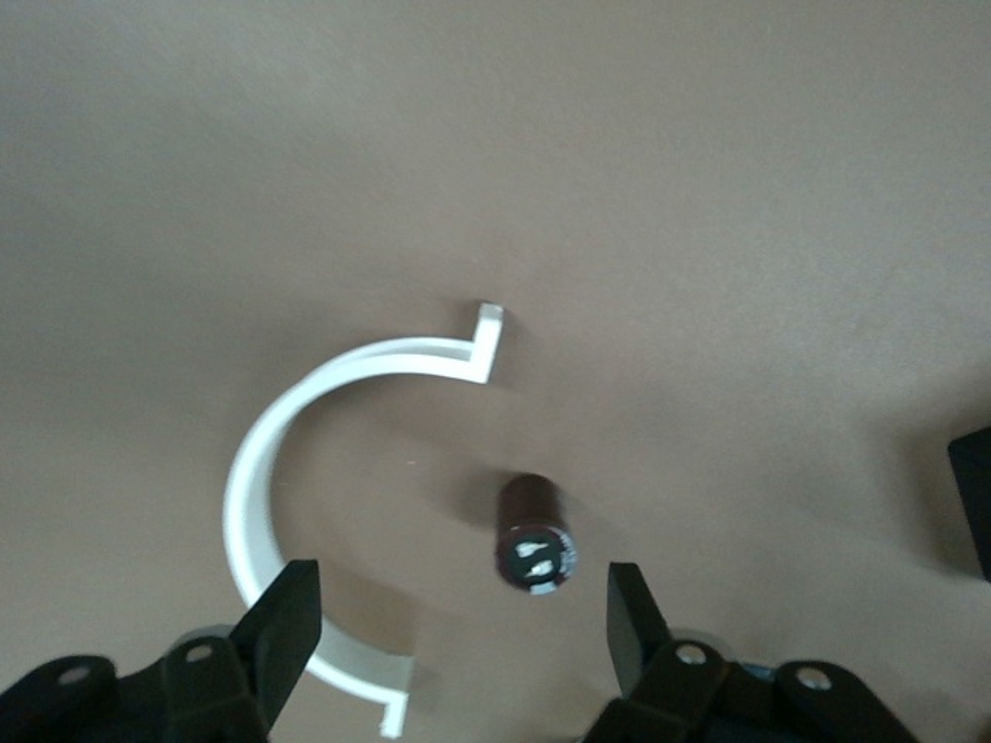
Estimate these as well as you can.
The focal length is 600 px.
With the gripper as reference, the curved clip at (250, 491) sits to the left.
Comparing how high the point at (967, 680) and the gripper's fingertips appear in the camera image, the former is lower.
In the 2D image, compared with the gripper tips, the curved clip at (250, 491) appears higher.
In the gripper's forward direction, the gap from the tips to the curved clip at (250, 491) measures 3 inches.
